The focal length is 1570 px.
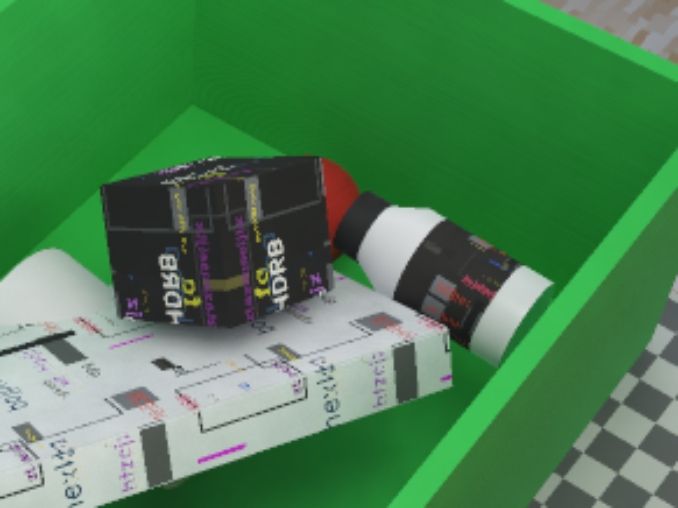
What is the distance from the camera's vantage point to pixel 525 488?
723 millimetres

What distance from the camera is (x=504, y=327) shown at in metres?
0.668

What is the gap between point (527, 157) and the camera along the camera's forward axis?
0.786 m

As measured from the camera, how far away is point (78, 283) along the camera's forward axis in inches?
28.47

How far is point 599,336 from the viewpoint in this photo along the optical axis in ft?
2.257

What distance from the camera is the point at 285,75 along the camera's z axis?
85.1 cm
